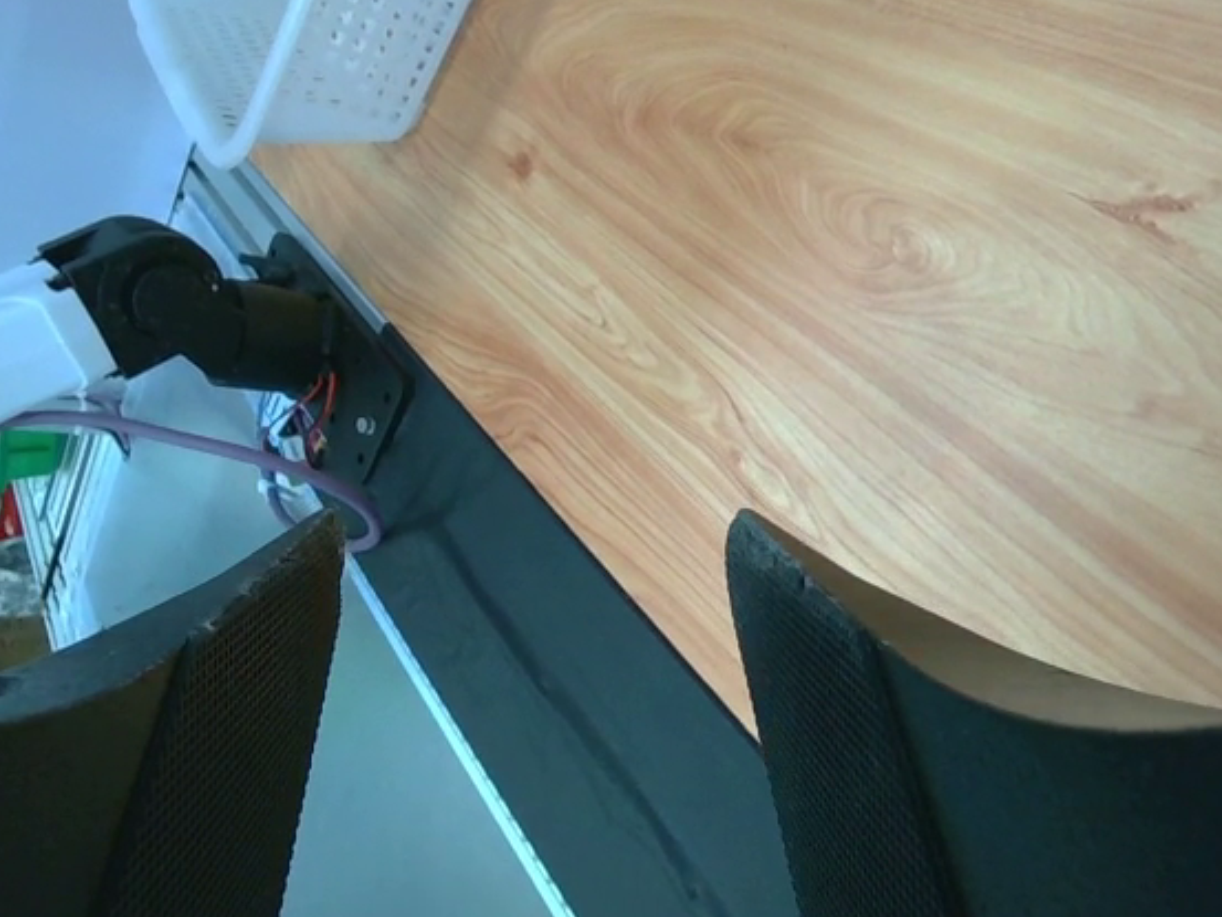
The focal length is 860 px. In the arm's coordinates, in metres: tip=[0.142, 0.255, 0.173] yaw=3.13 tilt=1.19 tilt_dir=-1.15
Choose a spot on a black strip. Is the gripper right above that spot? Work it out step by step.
Black strip: pixel (624, 770)
Spot straight below the gripper: (927, 533)
Error right in the picture ~ -0.124 m
Error up in the picture ~ -0.091 m
Picture right, in the arm's axes = (cos(yaw), sin(yaw)) = (cos(3.13), sin(3.13)) = (-1.000, 0.012)
Picture up, in the arm's axes = (-sin(yaw), cos(yaw)) = (-0.012, -1.000)
Move = error right * picture right + error up * picture up = -0.124 * (-1.000, 0.012) + (-0.091) * (-0.012, -1.000) = (0.125, 0.090) m
New position = tip + move = (0.142, 0.255) + (0.125, 0.090) = (0.267, 0.345) m
Length of the move = sqrt(0.125**2 + 0.090**2) = 0.154 m
Lined up (within 0.02 m)? 0.154 >= 0.02, so no
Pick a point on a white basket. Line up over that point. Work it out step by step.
White basket: pixel (299, 9)
Spot straight below the gripper: (927, 533)
Error right in the picture ~ -0.216 m
Error up in the picture ~ 0.230 m
Picture right, in the arm's axes = (cos(yaw), sin(yaw)) = (cos(3.13), sin(3.13)) = (-1.000, 0.012)
Picture up, in the arm's axes = (-sin(yaw), cos(yaw)) = (-0.012, -1.000)
Move = error right * picture right + error up * picture up = -0.216 * (-1.000, 0.012) + 0.230 * (-0.012, -1.000) = (0.213, -0.233) m
New position = tip + move = (0.142, 0.255) + (0.213, -0.233) = (0.355, 0.022) m
Length of the move = sqrt(0.213**2 + (-0.233)**2) = 0.316 m
Lined up already (within 0.02 m)? 0.316 >= 0.02, so no
